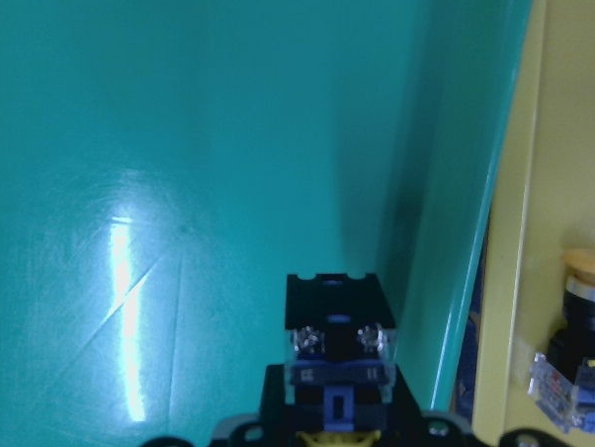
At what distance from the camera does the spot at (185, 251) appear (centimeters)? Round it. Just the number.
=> 21
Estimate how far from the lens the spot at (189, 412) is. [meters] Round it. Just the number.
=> 0.23
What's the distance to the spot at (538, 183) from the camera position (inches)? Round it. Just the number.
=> 8
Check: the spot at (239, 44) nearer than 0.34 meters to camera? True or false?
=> True
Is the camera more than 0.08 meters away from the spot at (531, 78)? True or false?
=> True
